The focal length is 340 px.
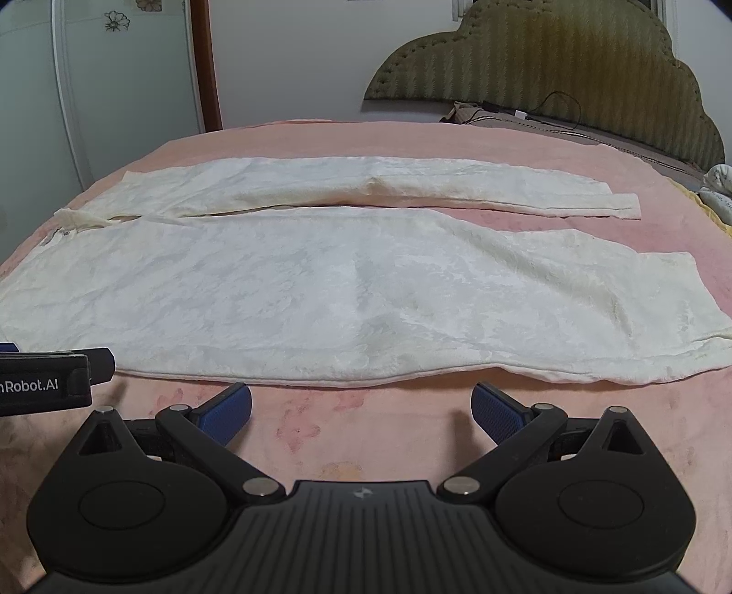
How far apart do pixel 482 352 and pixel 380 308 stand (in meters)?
0.074

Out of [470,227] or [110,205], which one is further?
[110,205]

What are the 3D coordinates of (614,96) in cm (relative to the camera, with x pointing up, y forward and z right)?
(95.8, 100.0, 113.3)

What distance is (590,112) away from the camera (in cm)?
109.2

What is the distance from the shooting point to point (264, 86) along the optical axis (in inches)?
51.10

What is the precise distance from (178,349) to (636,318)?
0.330 meters

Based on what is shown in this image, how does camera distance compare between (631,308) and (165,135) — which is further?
(165,135)

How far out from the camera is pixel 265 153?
542 mm

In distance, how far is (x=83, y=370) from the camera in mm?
110

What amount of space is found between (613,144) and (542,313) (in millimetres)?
1483

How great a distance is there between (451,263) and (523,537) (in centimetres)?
22.5

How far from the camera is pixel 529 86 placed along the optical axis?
1102mm

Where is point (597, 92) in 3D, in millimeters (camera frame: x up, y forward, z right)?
(960, 1021, 1042)

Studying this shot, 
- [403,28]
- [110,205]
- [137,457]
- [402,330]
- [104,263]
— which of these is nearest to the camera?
[137,457]

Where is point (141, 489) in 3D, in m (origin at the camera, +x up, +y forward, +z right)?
(-0.035, 0.048, -0.043)

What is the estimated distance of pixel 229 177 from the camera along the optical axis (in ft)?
1.238

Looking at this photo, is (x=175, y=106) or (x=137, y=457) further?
(x=175, y=106)

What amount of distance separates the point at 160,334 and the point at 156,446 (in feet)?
0.490

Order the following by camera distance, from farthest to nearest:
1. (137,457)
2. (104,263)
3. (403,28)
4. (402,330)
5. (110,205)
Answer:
(403,28), (110,205), (104,263), (402,330), (137,457)

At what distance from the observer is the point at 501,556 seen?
3.9 centimetres

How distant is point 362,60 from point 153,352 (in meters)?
1.481

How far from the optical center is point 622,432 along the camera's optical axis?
6.9cm

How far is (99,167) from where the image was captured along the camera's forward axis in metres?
0.817
